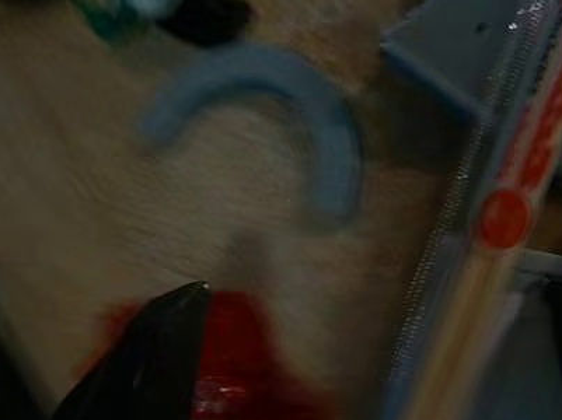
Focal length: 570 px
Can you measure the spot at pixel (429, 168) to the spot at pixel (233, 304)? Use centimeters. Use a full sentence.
The spot at pixel (429, 168) and the spot at pixel (233, 304) sit about 5.5 cm from each other.
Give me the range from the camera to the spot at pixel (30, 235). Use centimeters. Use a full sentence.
From the viewpoint of this photo, the spot at pixel (30, 235) is 16.9 cm away.
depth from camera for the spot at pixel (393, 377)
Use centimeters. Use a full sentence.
From where the picture was taken, the spot at pixel (393, 377) is about 10.5 cm away.
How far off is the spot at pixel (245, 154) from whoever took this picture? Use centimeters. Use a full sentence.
From the viewpoint of this photo, the spot at pixel (245, 154) is 14.4 cm away.
